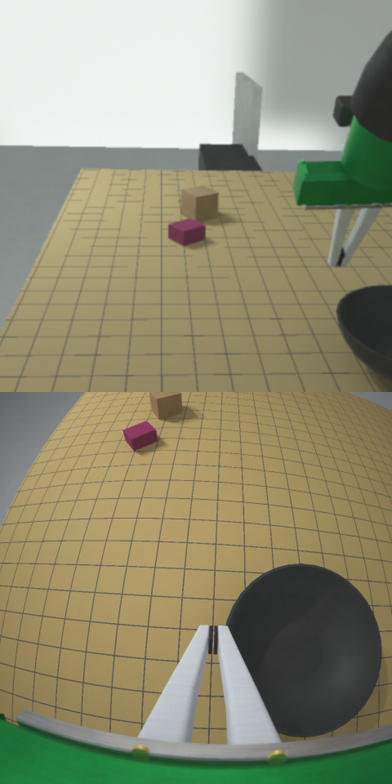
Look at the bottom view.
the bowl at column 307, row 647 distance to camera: 29.0 centimetres
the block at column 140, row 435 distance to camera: 39.7 centimetres
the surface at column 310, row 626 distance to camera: 29.9 centimetres
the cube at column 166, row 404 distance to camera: 42.7 centimetres
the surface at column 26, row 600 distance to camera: 32.2 centimetres
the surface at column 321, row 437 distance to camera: 44.6 centimetres
